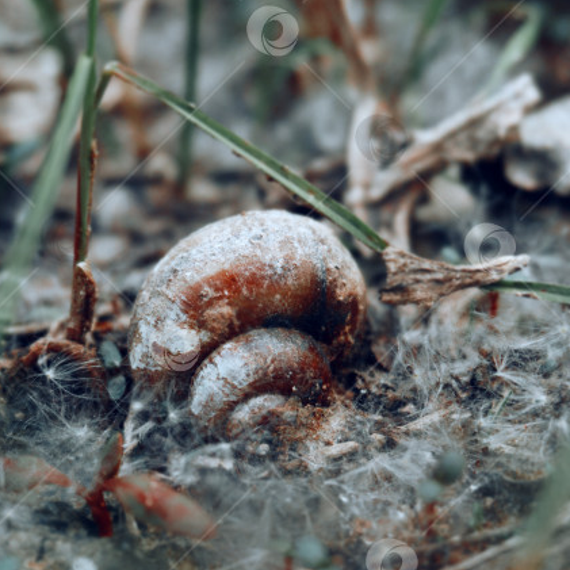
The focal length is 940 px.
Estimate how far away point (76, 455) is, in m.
0.104
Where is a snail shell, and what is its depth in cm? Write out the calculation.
Position in the image: (243, 312)
Opposite edges: (132, 363), (356, 266)
Size in the image = √((356 - 132)² + (363 - 266)²) = 244 px
Actual size ≈ 2.7 cm
Distance = focal length × actual size / size in the image = 940 × 2.7 / 244 = 10.4 cm
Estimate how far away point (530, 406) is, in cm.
10.6
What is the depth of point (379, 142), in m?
0.152
